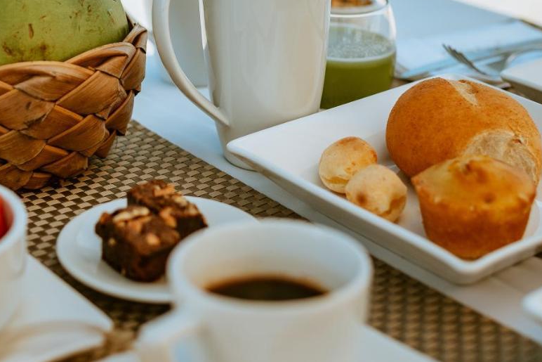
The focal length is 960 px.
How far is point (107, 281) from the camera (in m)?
0.73
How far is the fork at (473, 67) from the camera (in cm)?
114.6
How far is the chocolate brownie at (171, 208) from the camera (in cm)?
72.0
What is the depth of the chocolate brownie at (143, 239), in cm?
68.8
